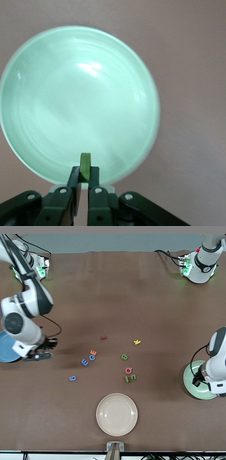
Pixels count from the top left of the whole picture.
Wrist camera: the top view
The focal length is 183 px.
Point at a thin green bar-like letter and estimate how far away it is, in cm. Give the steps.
Position in the image: (85, 164)
Endpoints: (84, 179), (85, 153)
Span in pixels = √((85 - 84)² + (179 - 153)²) = 26 px
Real span ≈ 2.3 cm
Depth = focal length × real span / span in pixels = 183 × 2.3 / 26 = 16.2 cm
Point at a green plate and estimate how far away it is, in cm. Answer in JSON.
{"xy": [79, 94], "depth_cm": 23.8}
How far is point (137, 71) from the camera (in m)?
0.211
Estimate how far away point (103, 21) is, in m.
0.224
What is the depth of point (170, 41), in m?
0.218
